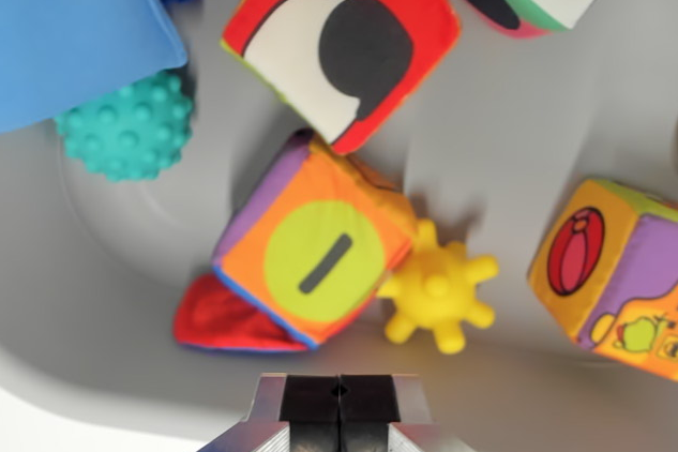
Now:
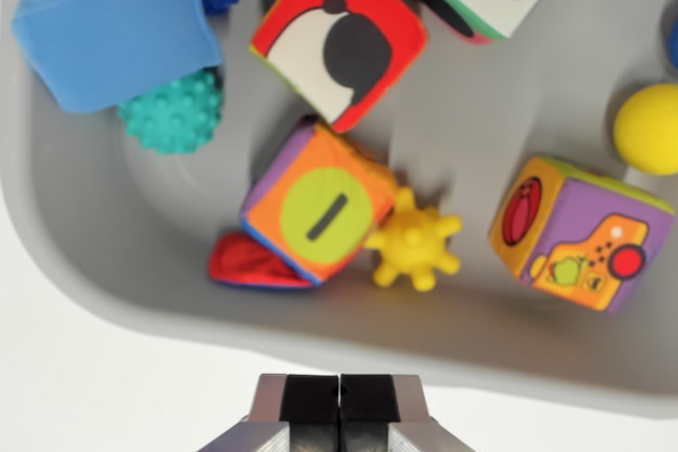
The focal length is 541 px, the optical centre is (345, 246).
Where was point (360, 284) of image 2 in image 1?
[368, 339]
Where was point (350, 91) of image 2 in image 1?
[356, 101]
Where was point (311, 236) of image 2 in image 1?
[304, 288]
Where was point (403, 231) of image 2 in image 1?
[424, 279]
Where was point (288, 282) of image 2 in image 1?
[276, 345]
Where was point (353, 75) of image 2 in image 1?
[360, 79]
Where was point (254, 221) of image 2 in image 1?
[230, 269]
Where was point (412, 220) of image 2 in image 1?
[435, 263]
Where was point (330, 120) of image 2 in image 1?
[329, 139]
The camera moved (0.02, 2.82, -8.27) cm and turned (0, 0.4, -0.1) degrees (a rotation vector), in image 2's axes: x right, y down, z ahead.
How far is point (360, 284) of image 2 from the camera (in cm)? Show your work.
Match in image 1: (368, 339)
Lens distortion: small
With the camera's turn undone = (368, 339) rotated by (0, -0.4, 0.1) degrees = (364, 339)
Parallax in y = 339 − 284 = 55 px
Pixels from centre = 339 − 246 = 93 px
Depth = (focal length × move down − pixels from centre × move ahead) ÷ parallax = (541 × 2.82 − 93 × (-8.27)) ÷ 55 = (1525.62 − (-769.11)) ÷ 55 = 2294.73 ÷ 55 = 41.7 cm
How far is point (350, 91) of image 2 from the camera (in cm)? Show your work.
Match in image 1: (356, 101)
Lens distortion: small
With the camera's turn undone = (356, 101) rotated by (0, -0.4, 0.1) degrees = (352, 101)
Parallax in y = 101 − 91 = 10 px
Pixels from centre = 101 − 246 = -145 px
Depth = (focal length × move down − pixels from centre × move ahead) ÷ parallax = (541 × 2.82 − (-145) × (-8.27)) ÷ 10 = (1525.62 − 1199.15) ÷ 10 = 326.47 ÷ 10 = 32.6 cm
